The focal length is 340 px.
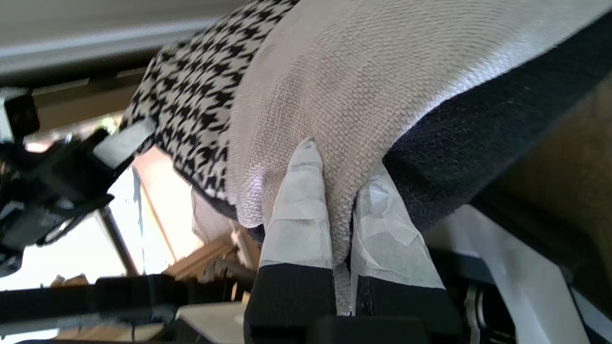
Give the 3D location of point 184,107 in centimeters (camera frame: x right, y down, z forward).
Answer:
(-10.5, -5.5, 29.2)

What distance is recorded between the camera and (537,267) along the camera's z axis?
0.506 metres

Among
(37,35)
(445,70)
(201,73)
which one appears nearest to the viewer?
(445,70)

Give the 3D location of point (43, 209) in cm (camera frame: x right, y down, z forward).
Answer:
(-27.6, 3.9, 35.4)

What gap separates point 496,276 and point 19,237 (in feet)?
2.131

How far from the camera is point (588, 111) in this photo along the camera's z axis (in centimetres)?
56.6

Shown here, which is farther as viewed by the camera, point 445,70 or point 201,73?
point 201,73

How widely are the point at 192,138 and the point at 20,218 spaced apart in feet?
0.799

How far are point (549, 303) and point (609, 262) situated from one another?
0.780 ft

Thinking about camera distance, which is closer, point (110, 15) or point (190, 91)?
point (190, 91)

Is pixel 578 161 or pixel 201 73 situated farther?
pixel 578 161

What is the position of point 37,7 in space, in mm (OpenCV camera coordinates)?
(-370, -226, 462)

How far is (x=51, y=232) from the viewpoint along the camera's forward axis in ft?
1.247

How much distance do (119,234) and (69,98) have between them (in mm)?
3372

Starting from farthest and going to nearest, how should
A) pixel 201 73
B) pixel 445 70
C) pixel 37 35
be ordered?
pixel 37 35
pixel 201 73
pixel 445 70

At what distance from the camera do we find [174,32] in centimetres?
64.0

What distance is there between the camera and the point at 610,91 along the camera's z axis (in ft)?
1.764

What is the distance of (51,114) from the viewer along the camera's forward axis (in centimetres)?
57.8

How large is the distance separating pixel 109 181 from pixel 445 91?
0.344 metres

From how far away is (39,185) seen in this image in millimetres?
349

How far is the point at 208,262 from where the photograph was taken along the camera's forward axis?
1.607m

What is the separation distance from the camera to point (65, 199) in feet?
1.129

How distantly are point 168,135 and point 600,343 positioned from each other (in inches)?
26.69
